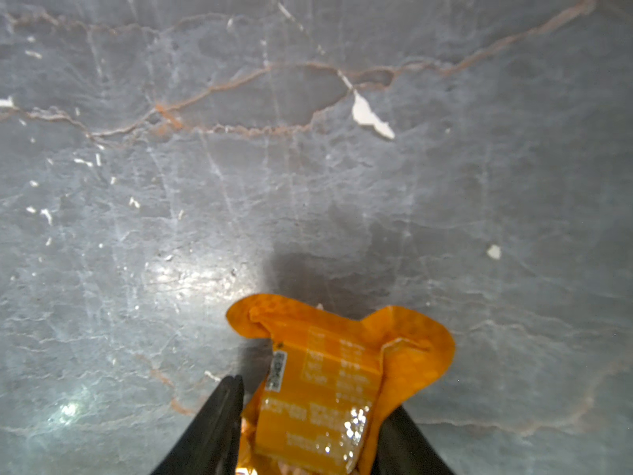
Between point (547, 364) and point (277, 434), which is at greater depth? Point (547, 364)
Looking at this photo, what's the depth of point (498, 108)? 7.9cm
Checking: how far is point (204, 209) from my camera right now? 8.8cm
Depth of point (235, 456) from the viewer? 8.2cm
